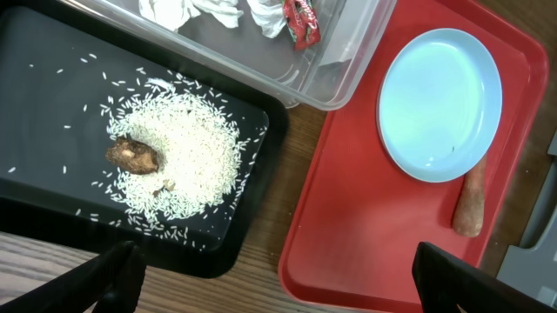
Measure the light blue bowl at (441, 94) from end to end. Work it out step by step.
Physical size ~ 18.7 cm
Edge pixels: (416, 177), (464, 32)
Apparent size = sqrt((464 - 416)**2 + (177 - 32)**2) = 153 px
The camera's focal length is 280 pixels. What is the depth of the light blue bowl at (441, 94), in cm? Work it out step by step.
Depth = focal length * physical size / apparent size = 280 * 18.7 / 153 = 34.2 cm
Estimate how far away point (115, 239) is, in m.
0.27
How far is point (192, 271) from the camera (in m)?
0.28
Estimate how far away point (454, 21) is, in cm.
35.0
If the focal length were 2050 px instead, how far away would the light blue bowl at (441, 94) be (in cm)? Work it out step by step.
Depth = focal length * physical size / apparent size = 2050 * 18.7 / 153 = 250.6 cm
